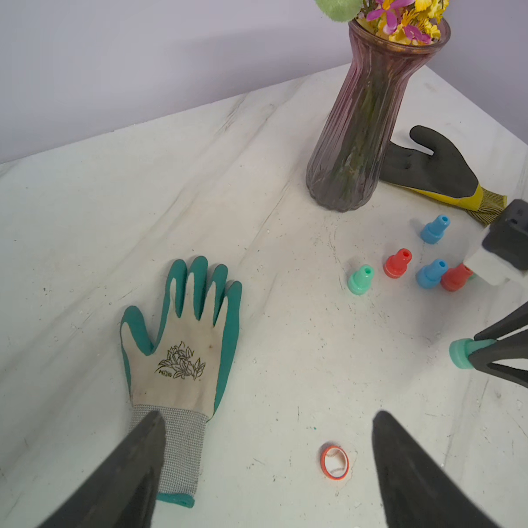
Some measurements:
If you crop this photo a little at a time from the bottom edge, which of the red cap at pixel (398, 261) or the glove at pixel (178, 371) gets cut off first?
the glove
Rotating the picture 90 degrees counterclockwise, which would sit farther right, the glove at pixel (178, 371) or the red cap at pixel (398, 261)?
the glove
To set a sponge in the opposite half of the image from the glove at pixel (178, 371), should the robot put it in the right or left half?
right
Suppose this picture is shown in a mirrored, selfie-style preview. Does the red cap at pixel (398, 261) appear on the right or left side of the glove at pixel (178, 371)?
left
